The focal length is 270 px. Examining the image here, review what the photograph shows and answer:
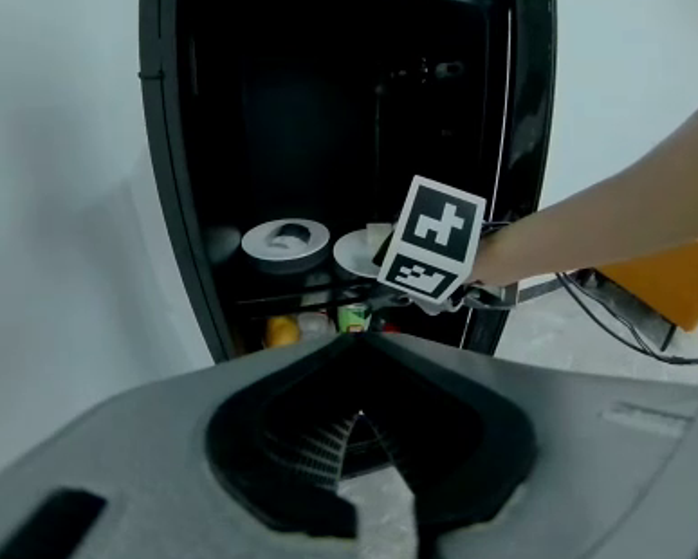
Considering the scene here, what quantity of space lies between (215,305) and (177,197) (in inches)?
5.13

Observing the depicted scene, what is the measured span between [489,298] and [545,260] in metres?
0.082

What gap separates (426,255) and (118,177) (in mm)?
647

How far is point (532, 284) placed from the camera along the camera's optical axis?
46.31 inches

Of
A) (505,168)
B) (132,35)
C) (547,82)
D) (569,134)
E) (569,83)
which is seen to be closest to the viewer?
(547,82)

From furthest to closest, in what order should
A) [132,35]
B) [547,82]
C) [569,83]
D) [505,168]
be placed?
1. [569,83]
2. [132,35]
3. [505,168]
4. [547,82]

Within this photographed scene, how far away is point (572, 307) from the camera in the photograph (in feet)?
3.730

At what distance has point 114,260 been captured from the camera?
47.0cm

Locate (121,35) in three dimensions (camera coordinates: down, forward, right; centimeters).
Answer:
(-45.6, 30.3, -47.4)

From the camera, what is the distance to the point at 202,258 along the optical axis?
0.262 m

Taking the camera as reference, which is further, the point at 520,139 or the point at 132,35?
the point at 132,35

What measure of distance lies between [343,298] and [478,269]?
222 mm

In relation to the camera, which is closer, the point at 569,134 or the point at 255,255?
the point at 255,255

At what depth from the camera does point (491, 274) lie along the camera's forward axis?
0.236 m

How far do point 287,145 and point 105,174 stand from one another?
1.296 ft

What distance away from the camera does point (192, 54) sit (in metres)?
0.173

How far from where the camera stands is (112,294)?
1.527 feet

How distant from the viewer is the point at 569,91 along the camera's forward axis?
2.109ft

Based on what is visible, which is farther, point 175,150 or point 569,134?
point 569,134

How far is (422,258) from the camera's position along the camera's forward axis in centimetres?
19.5

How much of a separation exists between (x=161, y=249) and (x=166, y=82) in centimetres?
53.5

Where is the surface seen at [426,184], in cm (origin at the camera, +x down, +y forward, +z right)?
(-7.2, 20.0, 6.2)

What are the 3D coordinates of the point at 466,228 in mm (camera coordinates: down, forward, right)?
(-36, 194, 89)
